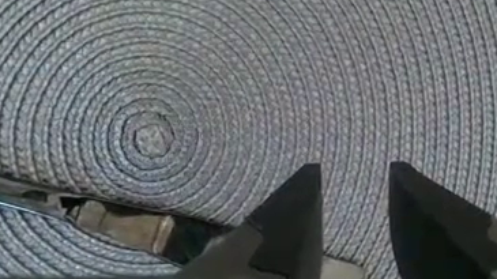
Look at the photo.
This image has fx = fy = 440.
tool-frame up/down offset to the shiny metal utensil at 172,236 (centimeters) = down by 5
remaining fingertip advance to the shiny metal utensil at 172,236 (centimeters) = 5
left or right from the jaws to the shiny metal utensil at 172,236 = left
